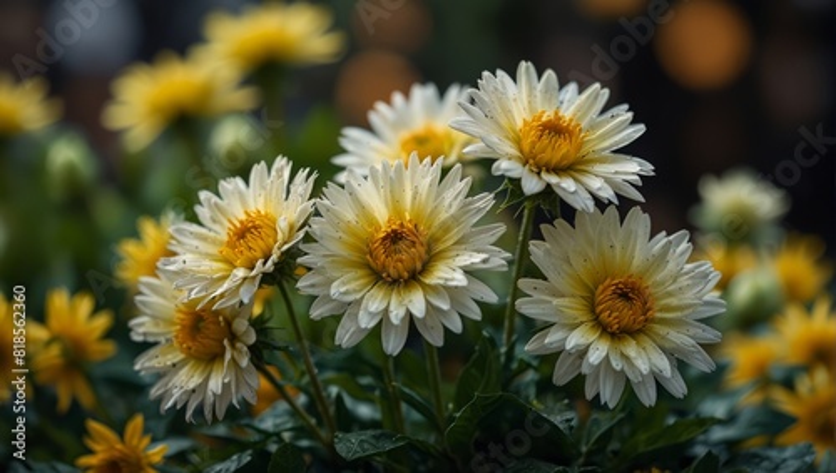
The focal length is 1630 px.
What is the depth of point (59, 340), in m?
0.575
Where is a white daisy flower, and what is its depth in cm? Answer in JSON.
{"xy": [621, 305], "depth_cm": 45.5}
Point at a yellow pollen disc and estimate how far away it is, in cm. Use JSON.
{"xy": [550, 141], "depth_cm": 46.0}
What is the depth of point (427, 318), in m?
0.447
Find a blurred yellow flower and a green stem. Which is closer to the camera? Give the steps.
Blurred yellow flower: at (173, 96), depth ~ 76.9 cm
Green stem: at (517, 271), depth ~ 47.2 cm
Depths: 47.2 < 76.9
Closer: green stem
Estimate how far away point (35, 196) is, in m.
0.779
